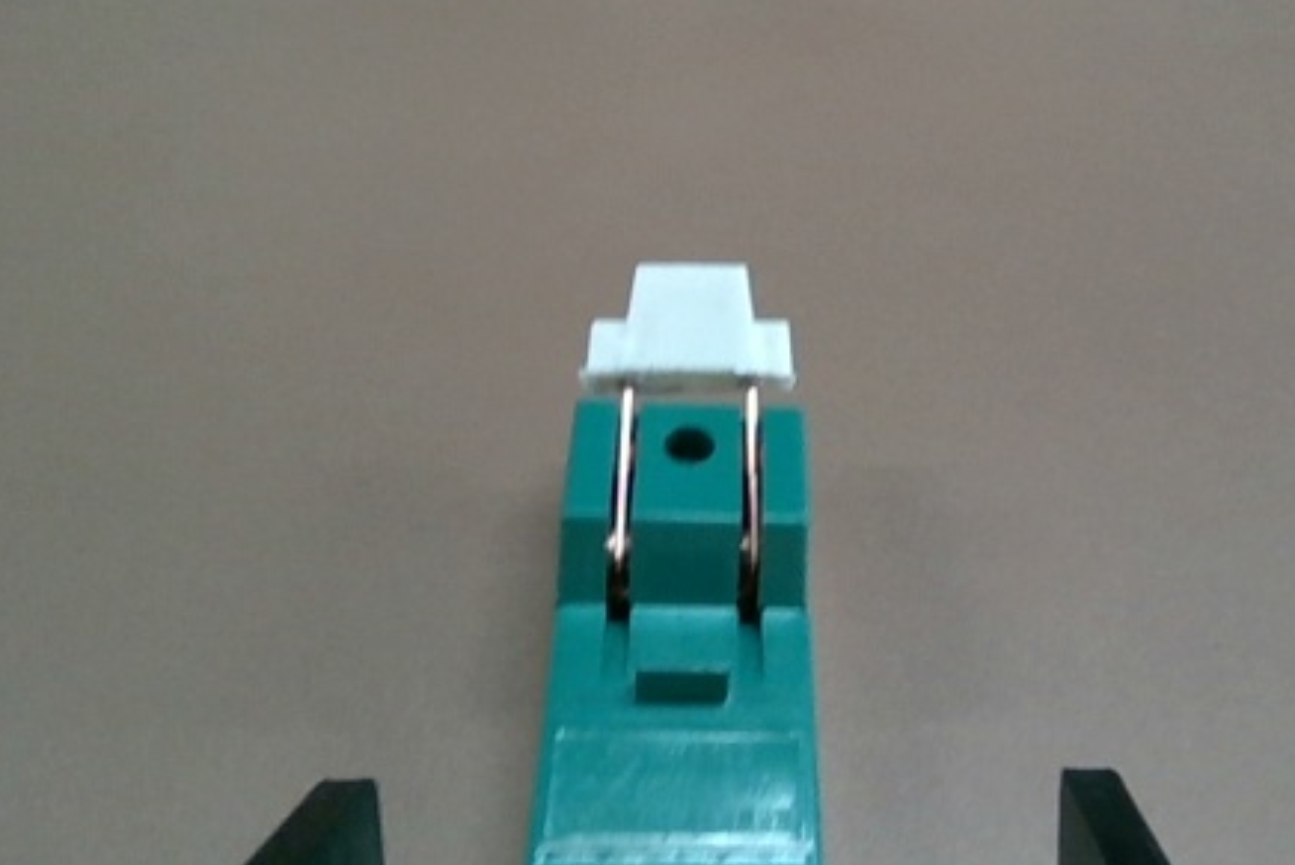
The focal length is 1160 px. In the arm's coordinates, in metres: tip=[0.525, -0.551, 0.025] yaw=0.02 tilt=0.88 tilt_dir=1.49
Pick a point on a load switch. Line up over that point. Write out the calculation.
Load switch: at (681, 768)
Spot straight below the gripper: (725, 811)
Error right in the picture ≈ -0.006 m
Error up in the picture ≈ 0.006 m
Picture right, in the arm's axes = (cos(yaw), sin(yaw)) = (cos(0.02), sin(0.02)) = (1.000, 0.020)
Picture up, in the arm's axes = (-sin(yaw), cos(yaw)) = (-0.020, 1.000)
Move = error right * picture right + error up * picture up = -0.006 * (1.000, 0.020) + 0.006 * (-0.020, 1.000) = (-0.006, 0.006) m
Goal = tip + move = (0.525, -0.551) + (-0.006, 0.006) = (0.519, -0.545) m
Distance to move = sqrt((-0.006)^2 + 0.006^2) = 0.008 m
Lined up before moving (within 0.02 m)? 0.008 < 0.02, so yes
